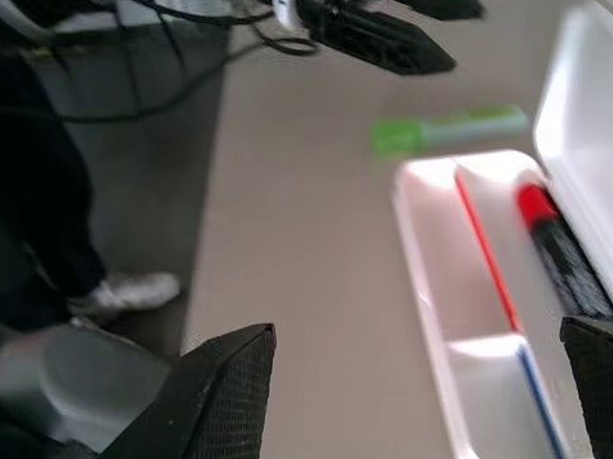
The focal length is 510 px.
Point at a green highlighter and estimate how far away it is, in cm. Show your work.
Location: (410, 136)
Edges: (371, 140), (528, 120)
Size in the image = √((528 - 371)² + (140 - 120)²) = 158 px
Actual size ≈ 10.9 cm
Distance from the camera = focal length × actual size / size in the image = 510 × 10.9 / 158 = 35.2 cm
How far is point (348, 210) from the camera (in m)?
0.313
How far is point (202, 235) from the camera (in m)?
0.308
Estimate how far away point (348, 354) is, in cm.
24.7
